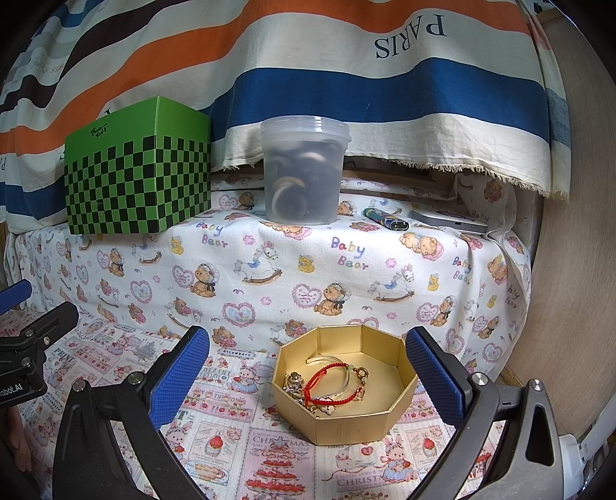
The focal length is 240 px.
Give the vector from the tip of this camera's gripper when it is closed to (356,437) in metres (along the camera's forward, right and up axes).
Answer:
(0.004, 0.034, -0.093)

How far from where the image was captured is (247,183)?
300 millimetres

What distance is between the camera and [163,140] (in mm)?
167

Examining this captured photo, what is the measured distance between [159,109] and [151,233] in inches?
4.95

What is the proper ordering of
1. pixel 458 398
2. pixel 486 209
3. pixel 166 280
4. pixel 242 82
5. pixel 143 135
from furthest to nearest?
pixel 486 209
pixel 166 280
pixel 242 82
pixel 143 135
pixel 458 398

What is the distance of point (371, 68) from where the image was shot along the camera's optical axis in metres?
0.216

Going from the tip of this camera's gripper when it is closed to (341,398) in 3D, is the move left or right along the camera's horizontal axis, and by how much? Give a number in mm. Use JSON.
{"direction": "right", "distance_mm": 29}

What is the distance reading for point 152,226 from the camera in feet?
0.607

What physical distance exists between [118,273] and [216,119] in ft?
0.771

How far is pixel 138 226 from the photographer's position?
184 mm

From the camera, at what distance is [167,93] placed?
0.750ft

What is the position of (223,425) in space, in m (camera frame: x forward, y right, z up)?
(0.150, -0.070, -0.137)

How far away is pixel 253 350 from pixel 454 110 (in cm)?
32.4

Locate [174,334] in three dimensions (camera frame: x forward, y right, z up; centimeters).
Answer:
(25.3, -16.8, -9.4)

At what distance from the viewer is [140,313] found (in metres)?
0.242

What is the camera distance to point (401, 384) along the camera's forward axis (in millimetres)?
191

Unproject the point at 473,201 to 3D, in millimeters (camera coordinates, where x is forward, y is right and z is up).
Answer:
(266, 232, 81)

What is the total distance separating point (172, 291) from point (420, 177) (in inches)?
14.89

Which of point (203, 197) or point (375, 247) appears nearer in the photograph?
point (375, 247)

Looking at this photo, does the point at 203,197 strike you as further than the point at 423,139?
Yes

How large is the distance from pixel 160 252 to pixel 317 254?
16.3 centimetres

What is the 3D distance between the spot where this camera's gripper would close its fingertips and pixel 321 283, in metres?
0.096

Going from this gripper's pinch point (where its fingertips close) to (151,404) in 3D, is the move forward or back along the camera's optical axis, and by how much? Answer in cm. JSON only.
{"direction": "back", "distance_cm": 8.2}

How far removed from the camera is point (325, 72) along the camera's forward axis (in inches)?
8.23

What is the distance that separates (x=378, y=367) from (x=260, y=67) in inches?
13.20

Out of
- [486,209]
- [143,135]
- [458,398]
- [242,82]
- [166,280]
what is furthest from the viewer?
[486,209]
